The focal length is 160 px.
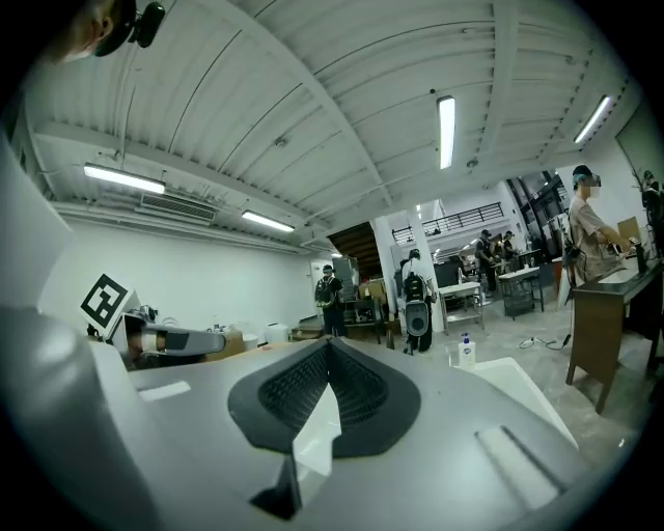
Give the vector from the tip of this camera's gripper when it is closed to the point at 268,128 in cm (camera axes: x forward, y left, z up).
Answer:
(125.7, 67.2, 153.8)

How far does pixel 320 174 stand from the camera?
230.3 cm

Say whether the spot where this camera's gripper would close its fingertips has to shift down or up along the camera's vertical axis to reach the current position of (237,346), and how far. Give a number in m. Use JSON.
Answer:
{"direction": "down", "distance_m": 1.406}

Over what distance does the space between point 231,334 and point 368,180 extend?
3.60 meters

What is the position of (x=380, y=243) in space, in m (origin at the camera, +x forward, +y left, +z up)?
(3.708, -1.232, 0.460)

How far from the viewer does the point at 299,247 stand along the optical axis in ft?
16.31

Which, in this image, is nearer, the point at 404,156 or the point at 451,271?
the point at 404,156

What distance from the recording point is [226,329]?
246.0 centimetres

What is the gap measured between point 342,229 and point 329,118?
271.2 centimetres

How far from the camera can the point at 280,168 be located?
203.7 centimetres

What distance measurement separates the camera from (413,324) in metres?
1.97

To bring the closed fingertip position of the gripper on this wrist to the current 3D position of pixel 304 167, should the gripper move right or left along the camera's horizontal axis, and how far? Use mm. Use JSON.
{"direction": "left", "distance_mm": 360}

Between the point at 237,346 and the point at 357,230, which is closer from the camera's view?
the point at 237,346

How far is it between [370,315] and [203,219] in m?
4.05

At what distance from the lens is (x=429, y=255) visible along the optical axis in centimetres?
276.7

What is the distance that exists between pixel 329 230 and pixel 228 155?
9.334 feet

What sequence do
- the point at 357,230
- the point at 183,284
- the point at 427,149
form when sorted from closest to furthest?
the point at 427,149 → the point at 183,284 → the point at 357,230

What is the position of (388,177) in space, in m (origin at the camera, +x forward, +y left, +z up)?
(2.542, -1.063, 1.520)

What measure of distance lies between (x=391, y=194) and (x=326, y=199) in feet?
4.63

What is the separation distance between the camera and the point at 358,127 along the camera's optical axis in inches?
59.51

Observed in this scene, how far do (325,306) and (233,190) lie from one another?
7.861ft

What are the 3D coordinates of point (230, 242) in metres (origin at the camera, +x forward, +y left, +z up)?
(3.435, 2.389, 0.482)

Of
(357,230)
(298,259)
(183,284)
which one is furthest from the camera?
(298,259)

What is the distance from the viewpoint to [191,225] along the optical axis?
231.8 cm

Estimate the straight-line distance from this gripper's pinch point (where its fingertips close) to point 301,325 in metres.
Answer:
4.89

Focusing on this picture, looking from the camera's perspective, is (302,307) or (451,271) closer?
(451,271)

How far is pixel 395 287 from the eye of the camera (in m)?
3.60
